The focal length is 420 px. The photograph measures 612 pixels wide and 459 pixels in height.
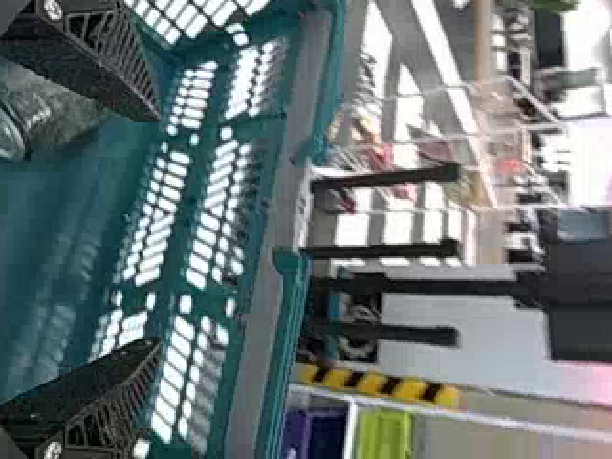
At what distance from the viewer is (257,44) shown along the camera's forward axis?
1.441 feet

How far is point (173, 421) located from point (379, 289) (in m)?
1.036

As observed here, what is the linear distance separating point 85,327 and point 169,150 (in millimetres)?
205

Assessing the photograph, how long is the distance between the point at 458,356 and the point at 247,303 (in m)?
1.763

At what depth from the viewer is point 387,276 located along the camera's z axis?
2.178 m

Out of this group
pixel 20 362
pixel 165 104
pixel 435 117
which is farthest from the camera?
pixel 435 117

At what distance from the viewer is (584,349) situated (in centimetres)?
104.4

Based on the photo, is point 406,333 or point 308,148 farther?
point 406,333

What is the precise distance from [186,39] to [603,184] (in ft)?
6.153

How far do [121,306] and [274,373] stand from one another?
20.2 cm

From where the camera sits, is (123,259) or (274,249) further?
(123,259)

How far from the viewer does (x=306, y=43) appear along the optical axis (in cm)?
39.8

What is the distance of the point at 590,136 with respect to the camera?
1444 mm

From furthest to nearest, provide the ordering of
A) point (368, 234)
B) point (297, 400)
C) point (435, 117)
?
point (435, 117) → point (368, 234) → point (297, 400)

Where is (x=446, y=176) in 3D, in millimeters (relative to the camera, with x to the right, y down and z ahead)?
(545, -204, 1581)

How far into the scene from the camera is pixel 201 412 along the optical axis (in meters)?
0.327

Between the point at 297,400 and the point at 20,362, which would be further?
the point at 297,400

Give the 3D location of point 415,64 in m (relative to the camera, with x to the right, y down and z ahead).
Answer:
(1.018, -1.529, 3.772)

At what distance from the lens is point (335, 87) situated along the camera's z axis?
383 mm

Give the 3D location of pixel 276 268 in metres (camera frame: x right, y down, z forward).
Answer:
(-0.023, 0.031, 0.327)

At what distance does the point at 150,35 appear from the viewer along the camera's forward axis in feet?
1.569

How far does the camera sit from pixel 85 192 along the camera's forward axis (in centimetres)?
43.4

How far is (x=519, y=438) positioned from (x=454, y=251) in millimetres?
806
